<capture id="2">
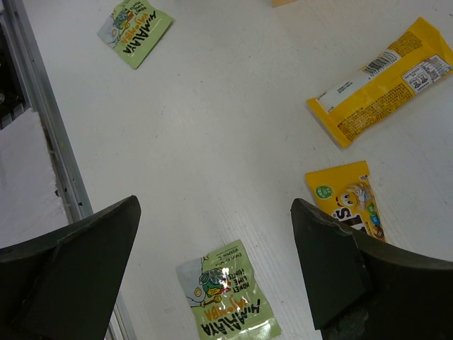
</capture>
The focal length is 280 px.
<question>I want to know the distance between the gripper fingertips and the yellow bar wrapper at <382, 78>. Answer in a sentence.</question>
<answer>The yellow bar wrapper at <382, 78> is 23.3 cm away.</answer>
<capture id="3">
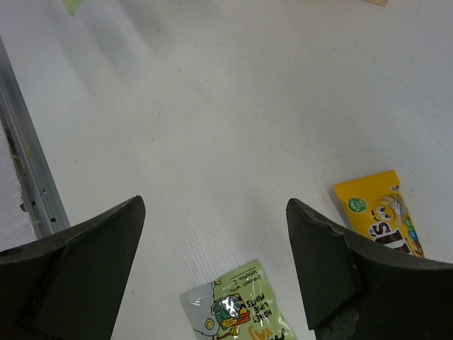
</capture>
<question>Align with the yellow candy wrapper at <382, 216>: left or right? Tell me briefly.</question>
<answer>Easy: right.</answer>
